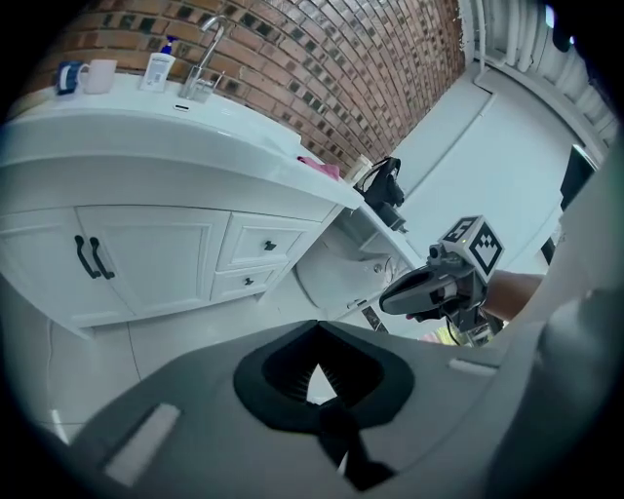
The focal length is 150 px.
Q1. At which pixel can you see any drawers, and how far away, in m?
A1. (271,245), 0.43 m

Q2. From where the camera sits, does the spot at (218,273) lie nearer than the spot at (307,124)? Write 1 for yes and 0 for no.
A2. 1

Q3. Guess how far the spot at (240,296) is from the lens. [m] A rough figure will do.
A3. 0.63

